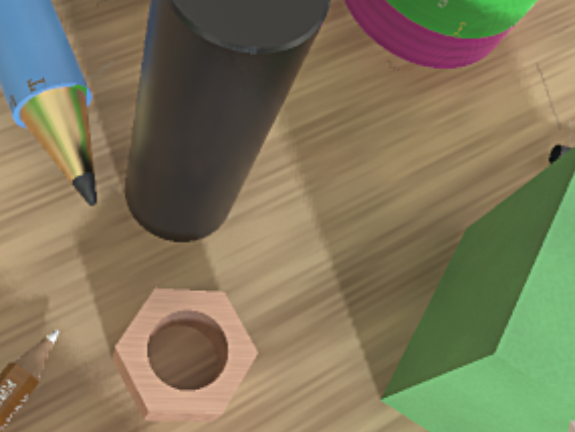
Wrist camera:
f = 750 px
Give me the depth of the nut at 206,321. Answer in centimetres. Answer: 16.1 cm
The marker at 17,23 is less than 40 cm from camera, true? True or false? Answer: true
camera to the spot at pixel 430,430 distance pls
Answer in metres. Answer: 0.174 m
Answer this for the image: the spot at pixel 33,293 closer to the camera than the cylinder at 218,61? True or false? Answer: false
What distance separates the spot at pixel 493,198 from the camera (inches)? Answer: 8.0 in
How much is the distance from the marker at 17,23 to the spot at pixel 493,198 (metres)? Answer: 0.127 m
